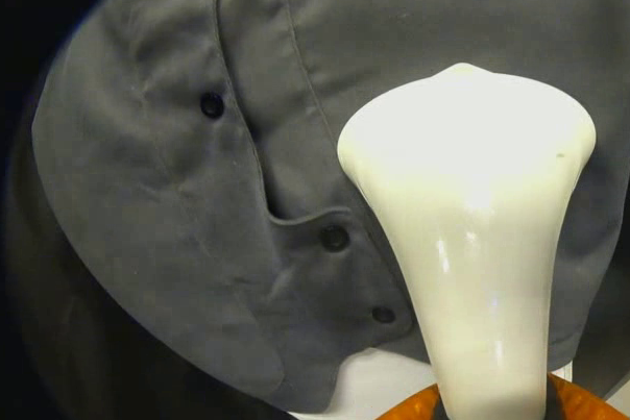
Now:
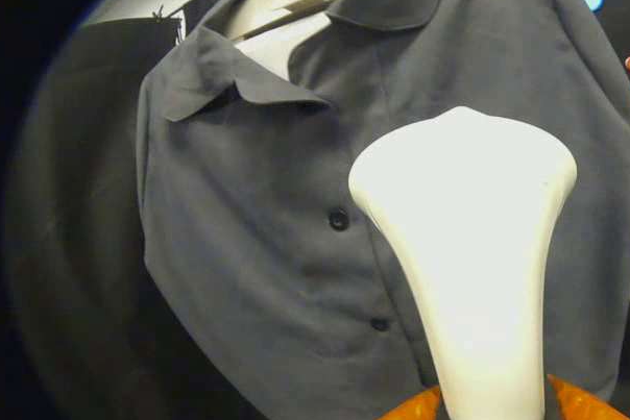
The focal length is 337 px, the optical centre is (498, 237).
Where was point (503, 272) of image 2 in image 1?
moved
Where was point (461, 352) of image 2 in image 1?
moved
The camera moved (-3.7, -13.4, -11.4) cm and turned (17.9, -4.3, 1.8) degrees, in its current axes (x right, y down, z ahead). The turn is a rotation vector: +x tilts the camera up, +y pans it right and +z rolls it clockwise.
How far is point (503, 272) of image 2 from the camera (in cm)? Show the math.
Match in image 1: it moved, so can't triangulate
Depth by eye ≈ 11.2 cm
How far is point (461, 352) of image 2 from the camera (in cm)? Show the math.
Match in image 1: it moved, so can't triangulate
Depth by eye ≈ 10.7 cm
